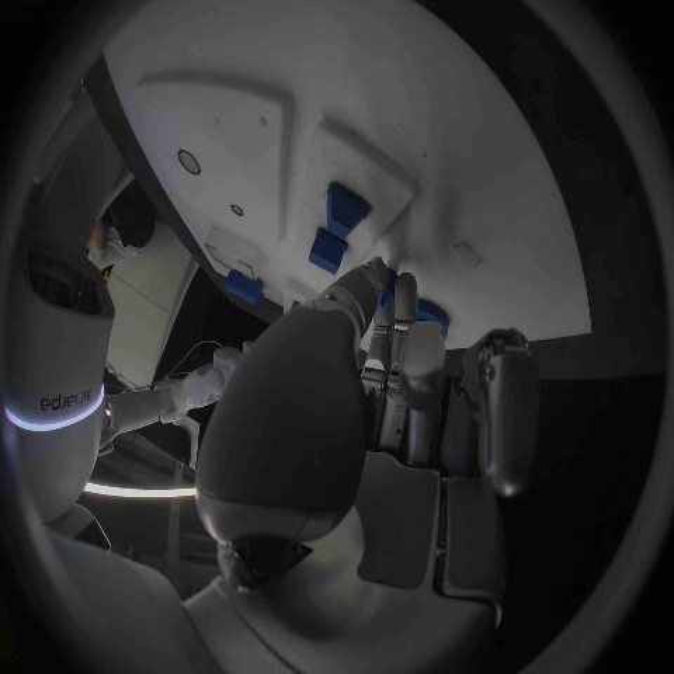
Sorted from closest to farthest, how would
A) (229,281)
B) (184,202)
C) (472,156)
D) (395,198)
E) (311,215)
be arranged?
(472,156)
(395,198)
(311,215)
(184,202)
(229,281)

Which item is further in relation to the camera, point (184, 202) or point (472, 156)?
point (184, 202)

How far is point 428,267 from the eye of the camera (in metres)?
0.127

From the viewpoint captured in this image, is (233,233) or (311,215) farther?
(233,233)

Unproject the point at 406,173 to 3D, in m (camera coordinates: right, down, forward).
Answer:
(0.032, -0.062, 0.076)

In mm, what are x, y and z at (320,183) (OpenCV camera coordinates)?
(-10, -66, 90)

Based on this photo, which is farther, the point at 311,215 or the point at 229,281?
the point at 229,281

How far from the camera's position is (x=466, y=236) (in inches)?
3.52

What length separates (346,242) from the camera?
0.128 m

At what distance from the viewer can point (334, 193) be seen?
0.088 meters

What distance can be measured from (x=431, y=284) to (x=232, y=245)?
20.9cm

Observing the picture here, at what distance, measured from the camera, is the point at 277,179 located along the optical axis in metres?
0.096

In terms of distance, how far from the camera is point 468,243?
0.303ft

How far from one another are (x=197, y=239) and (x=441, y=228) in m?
0.318

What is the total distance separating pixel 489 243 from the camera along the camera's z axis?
0.084 m

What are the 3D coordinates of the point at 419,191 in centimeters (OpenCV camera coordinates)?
(4.0, -5.9, 8.2)

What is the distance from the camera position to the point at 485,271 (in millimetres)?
102

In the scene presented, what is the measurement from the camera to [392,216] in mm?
93

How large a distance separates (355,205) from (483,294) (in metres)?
0.108

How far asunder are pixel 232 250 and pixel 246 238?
0.025 m

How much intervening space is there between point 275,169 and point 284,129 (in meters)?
0.024

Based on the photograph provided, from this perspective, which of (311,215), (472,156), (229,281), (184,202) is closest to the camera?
(472,156)
